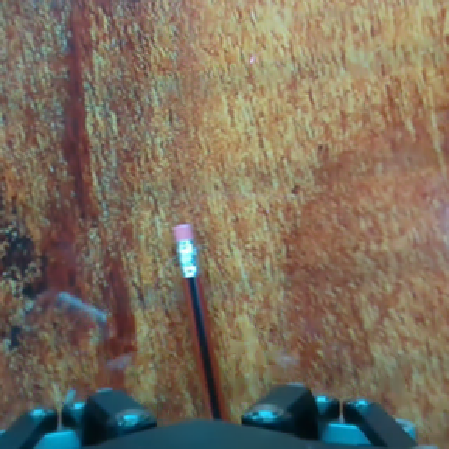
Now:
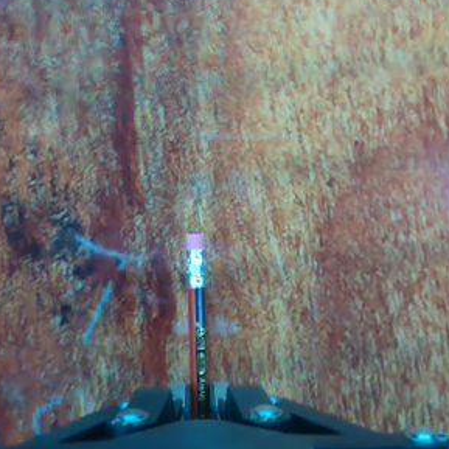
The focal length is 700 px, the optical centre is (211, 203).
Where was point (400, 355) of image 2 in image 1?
[378, 373]
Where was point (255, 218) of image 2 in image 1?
[217, 229]
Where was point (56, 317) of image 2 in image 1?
[5, 340]
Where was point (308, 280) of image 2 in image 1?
[276, 294]
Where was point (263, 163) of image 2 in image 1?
[223, 170]
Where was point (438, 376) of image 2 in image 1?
[421, 397]
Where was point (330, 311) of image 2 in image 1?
[300, 328]
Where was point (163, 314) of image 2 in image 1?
[122, 334]
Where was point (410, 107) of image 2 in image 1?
[375, 109]
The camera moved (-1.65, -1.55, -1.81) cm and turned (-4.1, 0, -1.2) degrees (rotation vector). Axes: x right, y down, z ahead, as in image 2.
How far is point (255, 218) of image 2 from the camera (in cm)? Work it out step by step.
Match in image 1: (217, 229)
Lens distortion: small
Corrected for the turn = (217, 229) rotated by (4.1, 0, 1.2) degrees = (217, 179)
Parallax in y = 179 - 218 = -39 px
Pixels from centre = 179 - 203 = -24 px
Depth = (focal length * move down - pixels from centre * move ahead) / parallax = (700 * (-1.55) - (-24) * (-1.81)) / (-39) = (-1085 - 43.44) / (-39) = -1128.44 / (-39) = 28.9 cm
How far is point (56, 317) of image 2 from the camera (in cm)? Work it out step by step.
Match in image 1: (5, 340)
Lens distortion: small
Corrected for the turn = (5, 340) rotated by (4.1, 0, 1.2) degrees = (5, 284)
Parallax in x = 5 - 56 = -51 px
Pixels from centre = 5 - 211 = -206 px
Depth = (focal length * move right - pixels from centre * move ahead) / parallax = (700 * (-1.65) - (-206) * (-1.81)) / (-51) = (-1155 - 372.86) / (-51) = -1527.86 / (-51) = 30.0 cm
